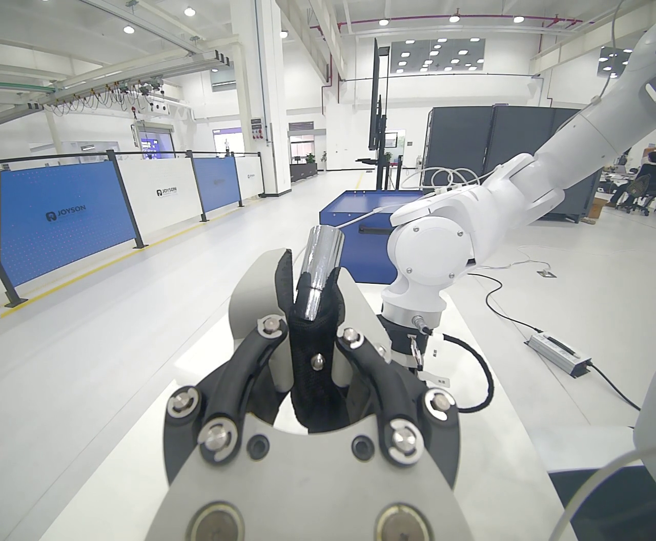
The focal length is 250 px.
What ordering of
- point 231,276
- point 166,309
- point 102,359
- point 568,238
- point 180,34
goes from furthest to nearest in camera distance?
point 180,34, point 568,238, point 231,276, point 166,309, point 102,359

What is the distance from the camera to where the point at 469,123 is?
339.8 centimetres

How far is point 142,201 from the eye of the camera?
3197mm

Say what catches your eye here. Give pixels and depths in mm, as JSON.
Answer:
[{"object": "blue barrier panel", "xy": [56, 225], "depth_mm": 2234}]

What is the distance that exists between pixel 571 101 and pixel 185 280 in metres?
8.512

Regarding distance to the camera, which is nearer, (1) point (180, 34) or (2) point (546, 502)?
(2) point (546, 502)

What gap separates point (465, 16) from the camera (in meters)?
5.023

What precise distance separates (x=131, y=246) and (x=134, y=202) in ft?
1.922

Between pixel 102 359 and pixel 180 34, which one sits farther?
pixel 180 34

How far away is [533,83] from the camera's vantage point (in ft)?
18.552

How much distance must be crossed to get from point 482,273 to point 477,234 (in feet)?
7.606

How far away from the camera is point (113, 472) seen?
0.992 feet

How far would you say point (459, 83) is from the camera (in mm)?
6110

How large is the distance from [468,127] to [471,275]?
263.1 cm

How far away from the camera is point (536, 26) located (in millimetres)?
4747

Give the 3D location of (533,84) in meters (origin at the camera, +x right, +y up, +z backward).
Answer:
(5.599, 4.860, -5.667)

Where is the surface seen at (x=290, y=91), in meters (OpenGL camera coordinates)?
(-0.693, 5.526, -7.185)

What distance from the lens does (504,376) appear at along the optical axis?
1154mm
